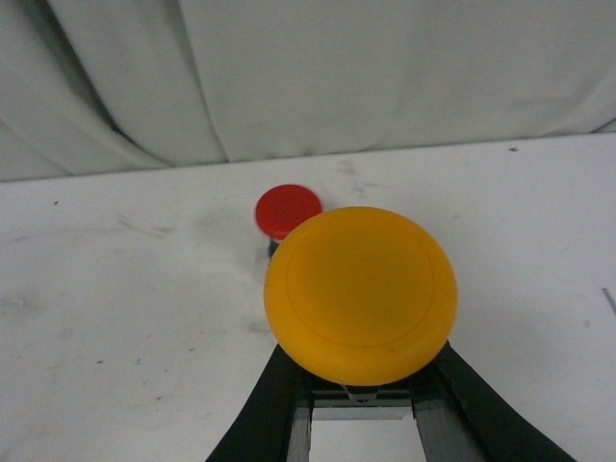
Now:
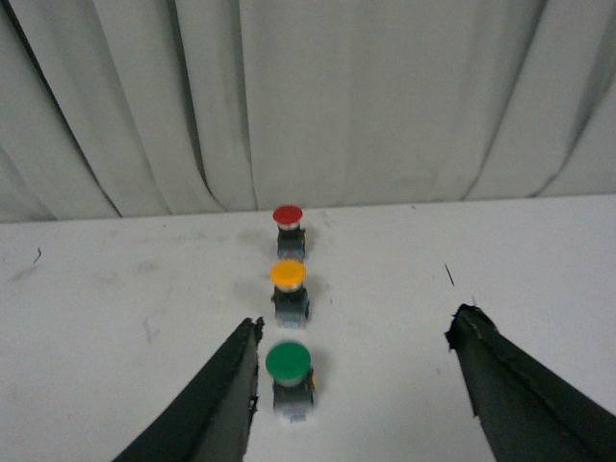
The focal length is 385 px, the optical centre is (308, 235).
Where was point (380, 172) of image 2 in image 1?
[471, 89]
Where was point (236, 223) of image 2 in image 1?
[188, 194]
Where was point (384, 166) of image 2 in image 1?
[482, 77]
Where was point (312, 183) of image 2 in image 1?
[330, 114]
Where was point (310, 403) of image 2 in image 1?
out of view
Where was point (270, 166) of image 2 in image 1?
[244, 85]
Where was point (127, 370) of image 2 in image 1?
out of view
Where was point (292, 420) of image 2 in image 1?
out of view
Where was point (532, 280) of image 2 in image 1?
out of view
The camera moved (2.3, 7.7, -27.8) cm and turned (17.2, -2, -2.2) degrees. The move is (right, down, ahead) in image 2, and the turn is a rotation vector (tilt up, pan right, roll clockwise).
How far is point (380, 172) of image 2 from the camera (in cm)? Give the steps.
Match in image 1: (471, 89)
Lens distortion: small
With the camera's turn undone = (471, 89) rotated by (-17.2, 2, 2.2) degrees = (480, 216)
Disparity in x = 480 - 380 = 100 px
Pixels from centre = 480 - 308 = 172 px
Depth = (focal length · move right - pixels from centre · move ahead) / disparity = (385 · 2.3 - 172 · (-27.8)) / 100 = (885.5 - (-4781.6)) / 100 = 5667.1 / 100 = 56.7 cm
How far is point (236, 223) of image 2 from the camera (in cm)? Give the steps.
Match in image 1: (188, 194)
Lens distortion: small
With the camera's turn undone = (188, 194) rotated by (-17.2, 2, 2.2) degrees = (201, 306)
Disparity in y = 306 - 223 = 83 px
Pixels from centre = 306 - 235 = 71 px
Depth = (focal length · move down - pixels from centre · move ahead) / disparity = (385 · 7.7 - 71 · (-27.8)) / 83 = (2964.5 - (-1973.8)) / 83 = 4938.3 / 83 = 59.5 cm
